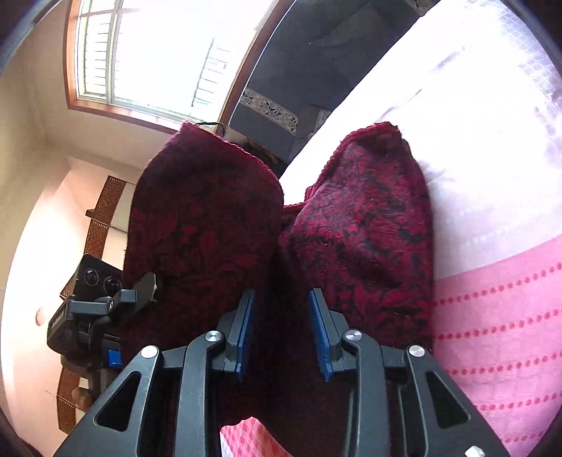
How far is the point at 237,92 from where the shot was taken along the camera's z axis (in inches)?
45.38

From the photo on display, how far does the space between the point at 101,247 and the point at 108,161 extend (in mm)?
954

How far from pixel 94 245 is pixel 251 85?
2105mm

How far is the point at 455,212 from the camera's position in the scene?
10.5 centimetres

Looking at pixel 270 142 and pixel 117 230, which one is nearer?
pixel 270 142

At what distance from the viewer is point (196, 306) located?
11.1cm

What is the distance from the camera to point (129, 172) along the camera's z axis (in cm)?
182.9

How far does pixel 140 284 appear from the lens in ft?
0.349

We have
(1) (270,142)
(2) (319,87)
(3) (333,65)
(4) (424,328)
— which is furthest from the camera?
(1) (270,142)

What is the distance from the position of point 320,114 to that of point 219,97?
37.67 inches

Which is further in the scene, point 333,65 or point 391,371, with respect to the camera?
point 333,65

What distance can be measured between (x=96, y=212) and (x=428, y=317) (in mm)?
2582

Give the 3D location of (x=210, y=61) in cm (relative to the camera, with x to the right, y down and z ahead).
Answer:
(-50.3, -127.9, 111.3)

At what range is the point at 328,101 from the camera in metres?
0.899

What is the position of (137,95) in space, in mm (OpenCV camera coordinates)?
(-1293, -1295, 1313)

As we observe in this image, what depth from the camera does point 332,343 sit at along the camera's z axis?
0.076 meters

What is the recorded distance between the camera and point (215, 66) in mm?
1154
